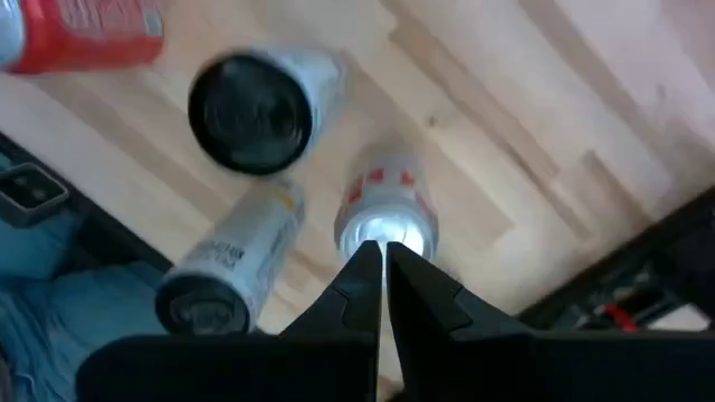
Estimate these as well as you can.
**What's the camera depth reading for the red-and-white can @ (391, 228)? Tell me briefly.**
The depth of the red-and-white can @ (391, 228) is 20.2 cm.

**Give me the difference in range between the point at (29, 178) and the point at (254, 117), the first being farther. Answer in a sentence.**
The additional distance from the camera to the point at (29, 178), beyond the point at (254, 117), is 16.9 cm.

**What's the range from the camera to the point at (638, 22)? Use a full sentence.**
The distance from the camera to the point at (638, 22) comes out to 26.1 cm.

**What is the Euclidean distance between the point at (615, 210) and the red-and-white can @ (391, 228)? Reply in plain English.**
Straight-line distance, the point at (615, 210) to the red-and-white can @ (391, 228): 23.8 cm.

